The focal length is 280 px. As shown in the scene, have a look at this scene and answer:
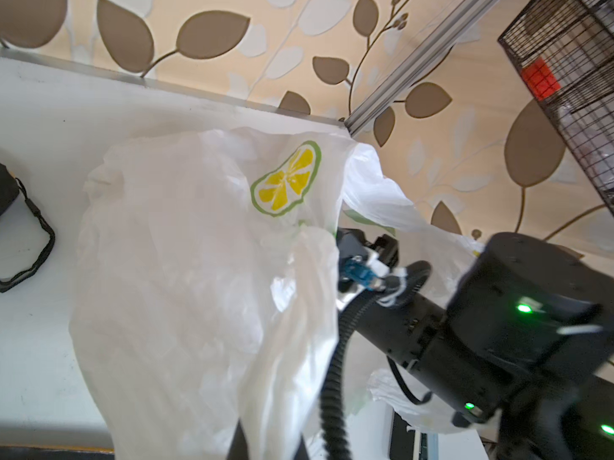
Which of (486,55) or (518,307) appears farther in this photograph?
(486,55)

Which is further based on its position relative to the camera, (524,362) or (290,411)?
(524,362)

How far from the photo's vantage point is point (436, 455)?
43.0 cm

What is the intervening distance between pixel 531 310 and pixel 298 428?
0.512ft

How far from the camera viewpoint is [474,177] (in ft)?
2.017

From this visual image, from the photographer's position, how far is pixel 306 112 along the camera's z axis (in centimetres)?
67.0

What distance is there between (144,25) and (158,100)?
0.292ft

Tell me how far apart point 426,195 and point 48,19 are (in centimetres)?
70.7

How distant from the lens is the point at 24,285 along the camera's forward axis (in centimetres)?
23.0

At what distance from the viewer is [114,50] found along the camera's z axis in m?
0.373

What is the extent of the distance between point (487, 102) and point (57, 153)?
0.704 m

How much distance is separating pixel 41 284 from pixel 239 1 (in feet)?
1.363

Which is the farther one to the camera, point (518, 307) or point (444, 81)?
point (444, 81)

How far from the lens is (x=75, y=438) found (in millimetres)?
214

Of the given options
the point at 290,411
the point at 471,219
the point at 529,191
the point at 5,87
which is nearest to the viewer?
the point at 290,411

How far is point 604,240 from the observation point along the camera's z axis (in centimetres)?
49.9

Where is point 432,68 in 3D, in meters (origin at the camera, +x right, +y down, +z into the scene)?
(0.260, -0.323, 0.654)

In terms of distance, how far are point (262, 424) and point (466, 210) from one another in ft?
2.141

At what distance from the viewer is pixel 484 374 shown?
0.206 metres

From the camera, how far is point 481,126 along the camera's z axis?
0.600m

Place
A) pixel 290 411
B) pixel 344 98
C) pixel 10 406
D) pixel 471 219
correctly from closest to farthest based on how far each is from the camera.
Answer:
pixel 290 411 < pixel 10 406 < pixel 471 219 < pixel 344 98

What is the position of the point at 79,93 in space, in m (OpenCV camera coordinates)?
(-0.296, -0.166, 0.333)

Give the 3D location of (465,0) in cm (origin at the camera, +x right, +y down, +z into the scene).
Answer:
(28.5, -39.7, 57.5)
